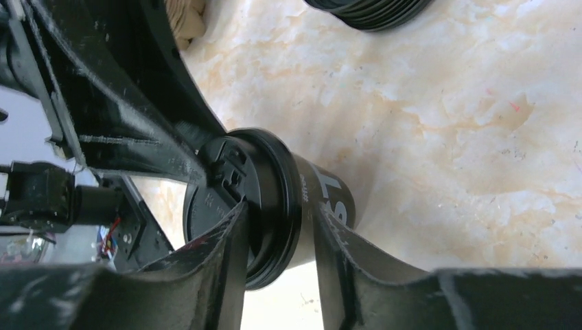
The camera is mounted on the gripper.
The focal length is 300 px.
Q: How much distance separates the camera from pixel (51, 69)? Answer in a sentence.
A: I'd estimate 15.2 cm.
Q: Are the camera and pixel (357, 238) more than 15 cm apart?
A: No.
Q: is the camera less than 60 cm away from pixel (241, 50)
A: Yes.
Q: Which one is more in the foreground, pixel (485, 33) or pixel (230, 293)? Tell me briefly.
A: Looks like pixel (230, 293).
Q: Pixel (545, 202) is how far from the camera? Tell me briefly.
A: Depth: 15.4 cm.
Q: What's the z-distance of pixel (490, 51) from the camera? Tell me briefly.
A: Depth: 18.2 cm.
